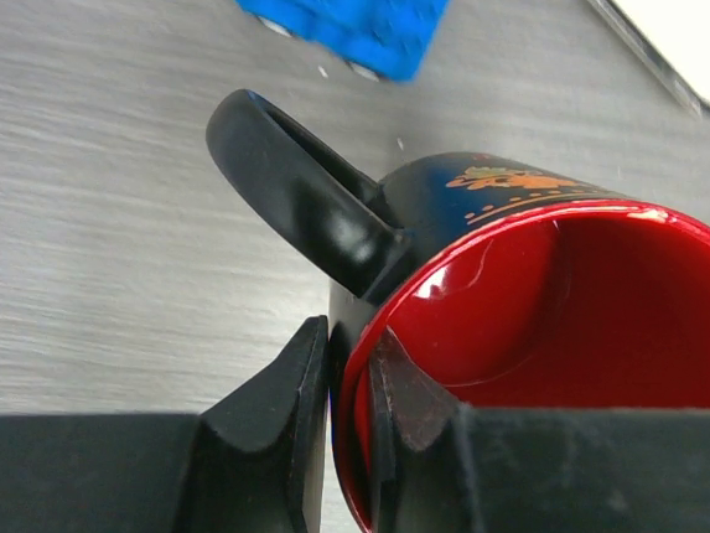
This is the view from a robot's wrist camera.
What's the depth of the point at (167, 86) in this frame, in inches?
~10.7 inches.
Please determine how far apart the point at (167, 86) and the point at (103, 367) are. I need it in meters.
~0.165 meters.
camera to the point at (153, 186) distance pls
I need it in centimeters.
~28.6 centimeters.
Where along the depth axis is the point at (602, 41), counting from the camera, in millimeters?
~286 millimeters.
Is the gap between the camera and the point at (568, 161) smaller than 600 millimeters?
Yes.
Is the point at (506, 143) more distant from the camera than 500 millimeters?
No.
